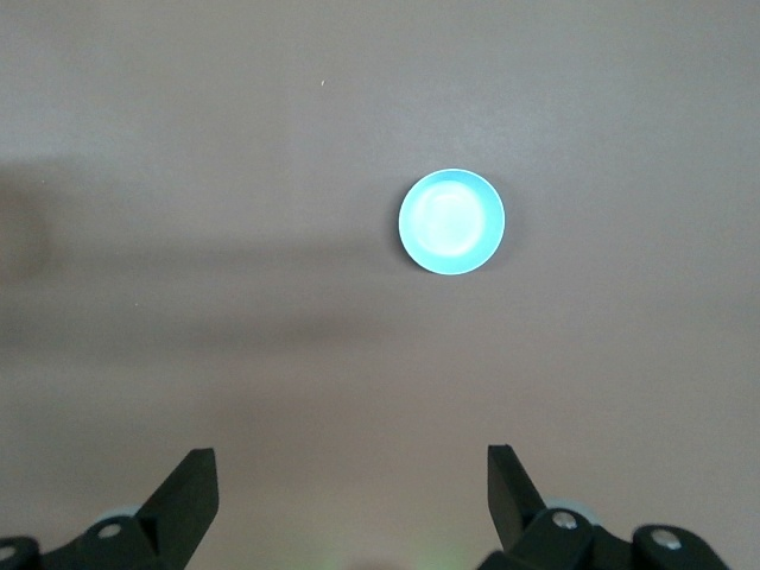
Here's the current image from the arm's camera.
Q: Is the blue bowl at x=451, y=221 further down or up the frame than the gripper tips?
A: Up.
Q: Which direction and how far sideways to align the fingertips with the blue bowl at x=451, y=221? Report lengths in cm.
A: 9.7 cm right.
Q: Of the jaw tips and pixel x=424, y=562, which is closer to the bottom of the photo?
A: Pixel x=424, y=562.
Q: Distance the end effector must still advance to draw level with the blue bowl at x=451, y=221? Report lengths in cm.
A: Around 39.7 cm.
